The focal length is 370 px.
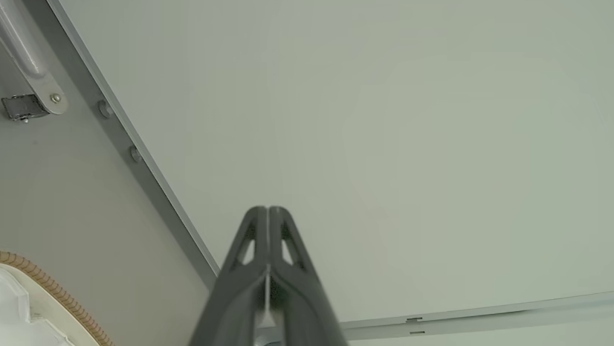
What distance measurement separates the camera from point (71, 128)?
60.5 cm

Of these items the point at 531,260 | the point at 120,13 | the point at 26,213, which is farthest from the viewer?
the point at 531,260

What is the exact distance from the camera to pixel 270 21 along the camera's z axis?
0.55 m

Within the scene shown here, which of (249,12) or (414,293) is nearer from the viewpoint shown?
(249,12)

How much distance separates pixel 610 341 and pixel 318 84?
0.84m

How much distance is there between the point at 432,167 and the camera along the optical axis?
0.65m

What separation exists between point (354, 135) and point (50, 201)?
51.1 cm

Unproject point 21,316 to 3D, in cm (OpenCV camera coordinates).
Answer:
(-31.1, 15.7, 34.2)

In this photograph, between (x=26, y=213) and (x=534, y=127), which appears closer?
(x=26, y=213)

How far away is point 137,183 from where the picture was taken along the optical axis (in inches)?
29.04

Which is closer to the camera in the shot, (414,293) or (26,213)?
(26,213)

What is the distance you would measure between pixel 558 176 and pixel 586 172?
3.9 cm

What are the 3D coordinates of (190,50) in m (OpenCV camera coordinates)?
(-0.188, -0.200, 0.580)

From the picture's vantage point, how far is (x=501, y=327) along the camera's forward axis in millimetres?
834

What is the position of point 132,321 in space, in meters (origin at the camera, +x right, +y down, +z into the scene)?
(-0.322, 0.277, 0.618)

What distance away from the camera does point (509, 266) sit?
743 mm

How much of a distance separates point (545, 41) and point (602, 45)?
71 millimetres

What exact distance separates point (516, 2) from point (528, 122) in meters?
0.18

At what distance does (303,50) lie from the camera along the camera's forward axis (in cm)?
57.1

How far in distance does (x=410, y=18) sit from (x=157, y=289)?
665 millimetres

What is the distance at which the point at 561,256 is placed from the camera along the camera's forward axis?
0.71 metres

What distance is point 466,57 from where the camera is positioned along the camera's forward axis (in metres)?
0.56

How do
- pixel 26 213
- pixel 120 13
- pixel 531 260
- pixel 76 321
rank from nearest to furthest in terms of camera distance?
1. pixel 76 321
2. pixel 26 213
3. pixel 120 13
4. pixel 531 260
